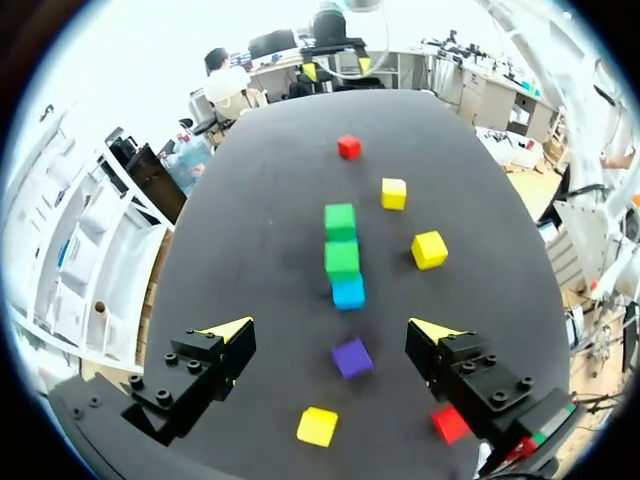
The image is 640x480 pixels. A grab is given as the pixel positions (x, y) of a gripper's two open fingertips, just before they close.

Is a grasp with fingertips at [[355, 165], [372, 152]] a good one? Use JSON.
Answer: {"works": false, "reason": "misses"}

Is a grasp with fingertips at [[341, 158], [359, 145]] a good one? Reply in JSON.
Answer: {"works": true}

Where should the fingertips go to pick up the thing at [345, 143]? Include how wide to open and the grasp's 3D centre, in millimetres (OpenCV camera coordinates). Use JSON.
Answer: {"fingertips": [[335, 152], [362, 147]], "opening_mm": 53, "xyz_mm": [37, -178, 368]}

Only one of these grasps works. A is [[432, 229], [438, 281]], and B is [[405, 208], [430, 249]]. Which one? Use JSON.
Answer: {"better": "A", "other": "finger_hits_object"}

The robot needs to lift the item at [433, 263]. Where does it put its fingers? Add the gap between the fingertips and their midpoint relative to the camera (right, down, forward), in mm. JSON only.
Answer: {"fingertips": [[397, 257], [449, 243]], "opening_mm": 77, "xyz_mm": [119, 7, 244]}

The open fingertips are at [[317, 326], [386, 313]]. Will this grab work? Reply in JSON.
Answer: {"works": false, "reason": "misses"}

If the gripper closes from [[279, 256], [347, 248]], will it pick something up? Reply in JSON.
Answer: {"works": false, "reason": "finger_hits_object"}

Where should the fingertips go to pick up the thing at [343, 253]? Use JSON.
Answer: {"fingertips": [[320, 281], [371, 275]]}

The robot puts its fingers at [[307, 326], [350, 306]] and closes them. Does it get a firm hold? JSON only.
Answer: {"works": false, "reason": "misses"}

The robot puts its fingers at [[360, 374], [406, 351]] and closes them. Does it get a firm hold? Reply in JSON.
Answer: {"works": false, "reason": "finger_hits_object"}

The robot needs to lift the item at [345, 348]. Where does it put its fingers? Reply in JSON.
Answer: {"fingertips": [[329, 368], [376, 348]]}

